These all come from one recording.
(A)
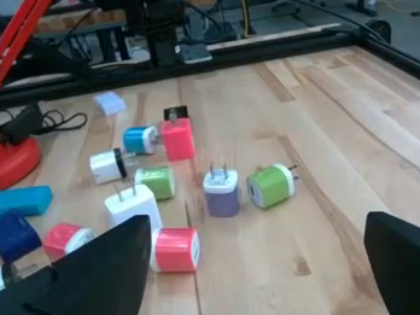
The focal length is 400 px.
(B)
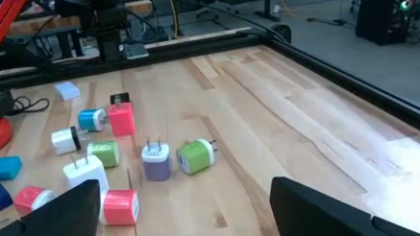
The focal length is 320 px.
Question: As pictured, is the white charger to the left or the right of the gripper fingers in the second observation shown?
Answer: left

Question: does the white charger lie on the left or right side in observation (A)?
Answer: left

